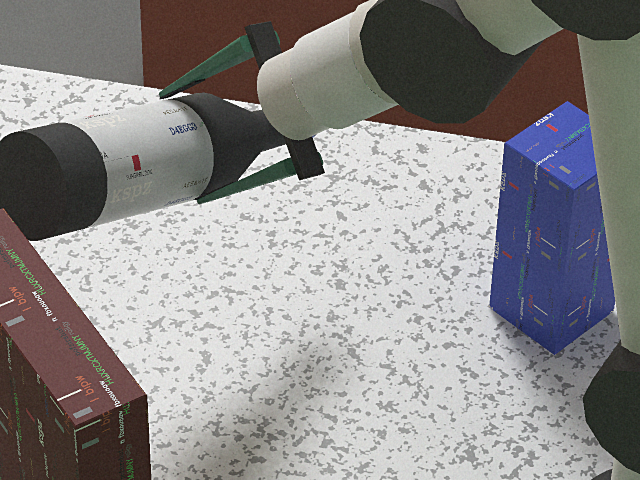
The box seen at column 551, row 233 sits 6 ft from the camera.
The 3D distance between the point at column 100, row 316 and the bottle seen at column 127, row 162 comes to 1 ft.
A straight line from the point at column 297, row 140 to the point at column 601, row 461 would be 1 ft long.
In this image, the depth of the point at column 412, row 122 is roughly 11 ft.
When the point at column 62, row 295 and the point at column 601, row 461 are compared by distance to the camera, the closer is the point at column 62, row 295.
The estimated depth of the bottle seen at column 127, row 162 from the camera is 6 ft.
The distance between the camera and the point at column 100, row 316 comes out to 6 ft.
